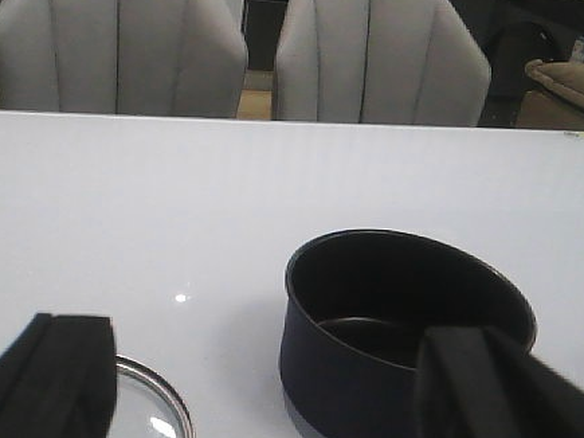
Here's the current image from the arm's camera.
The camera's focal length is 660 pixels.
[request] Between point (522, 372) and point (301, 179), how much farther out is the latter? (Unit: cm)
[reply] 71 centimeters
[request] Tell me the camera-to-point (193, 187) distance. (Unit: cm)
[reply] 75 centimeters
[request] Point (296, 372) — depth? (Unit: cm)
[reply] 45 centimeters
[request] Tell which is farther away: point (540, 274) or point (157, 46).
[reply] point (157, 46)
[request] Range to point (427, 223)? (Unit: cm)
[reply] 75 centimeters
